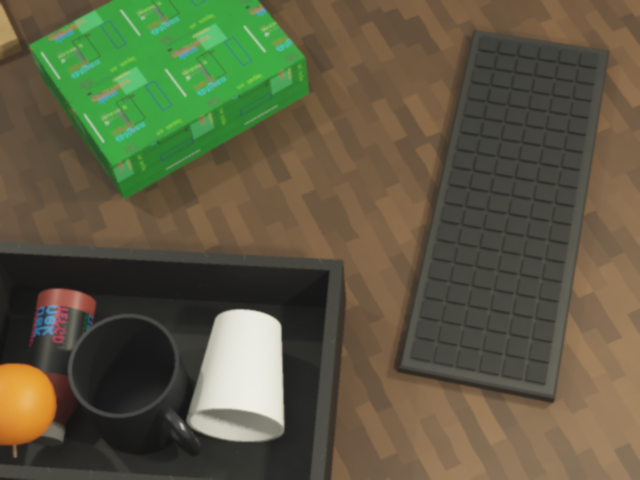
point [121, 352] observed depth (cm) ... 102.8
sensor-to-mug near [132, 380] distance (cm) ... 103.9
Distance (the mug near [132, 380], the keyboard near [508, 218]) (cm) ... 35.4
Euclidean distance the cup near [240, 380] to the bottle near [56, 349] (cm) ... 16.1
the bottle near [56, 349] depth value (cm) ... 100.6
